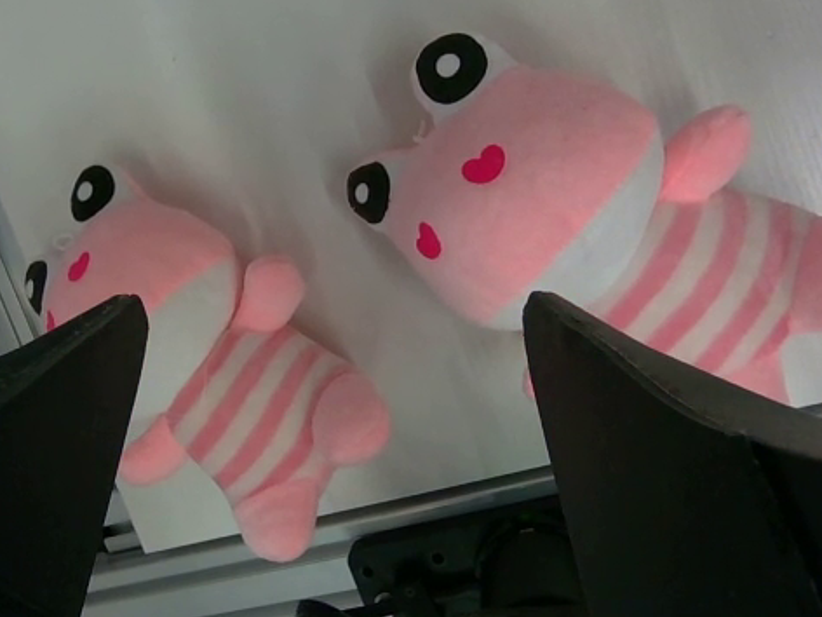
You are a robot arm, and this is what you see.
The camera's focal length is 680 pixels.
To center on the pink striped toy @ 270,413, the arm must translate left.
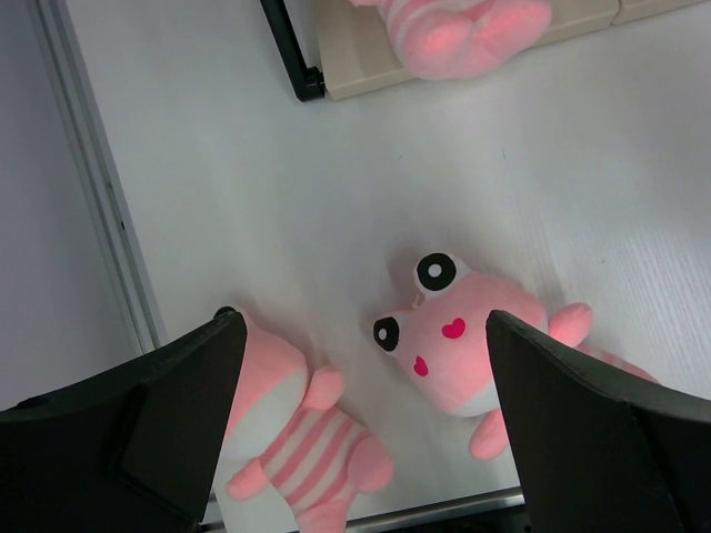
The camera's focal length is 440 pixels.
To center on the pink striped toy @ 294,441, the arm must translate left.
